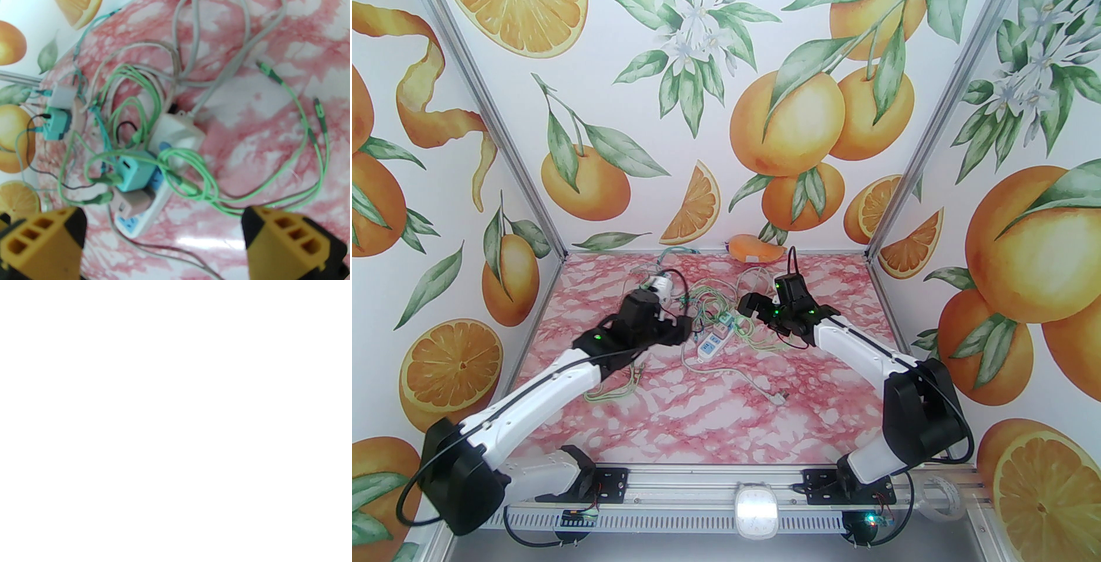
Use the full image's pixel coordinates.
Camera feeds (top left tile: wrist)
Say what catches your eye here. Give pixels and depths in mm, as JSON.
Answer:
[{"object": "teal cube-shaped charger plug", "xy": [136, 170], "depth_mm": 174}]

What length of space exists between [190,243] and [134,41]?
0.33 m

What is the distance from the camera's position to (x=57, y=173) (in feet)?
1.41

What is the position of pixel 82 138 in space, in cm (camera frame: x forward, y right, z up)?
(35.4, -16.9, -1.3)

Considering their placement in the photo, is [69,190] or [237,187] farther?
[69,190]

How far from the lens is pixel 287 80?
159 mm

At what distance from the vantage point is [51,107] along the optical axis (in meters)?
0.31

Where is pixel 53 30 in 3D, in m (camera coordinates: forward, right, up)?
(0.376, -0.316, 0.291)

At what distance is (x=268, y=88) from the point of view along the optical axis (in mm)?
172

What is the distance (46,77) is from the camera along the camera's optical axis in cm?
54.9

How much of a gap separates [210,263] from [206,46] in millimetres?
292

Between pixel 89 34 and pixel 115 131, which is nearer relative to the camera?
pixel 115 131

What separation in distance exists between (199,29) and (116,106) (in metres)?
0.18

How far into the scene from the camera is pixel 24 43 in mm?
376

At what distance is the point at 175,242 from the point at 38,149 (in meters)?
0.58

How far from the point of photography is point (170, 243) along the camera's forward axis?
22.8cm

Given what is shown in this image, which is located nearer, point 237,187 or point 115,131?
point 237,187

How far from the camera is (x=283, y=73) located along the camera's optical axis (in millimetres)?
162
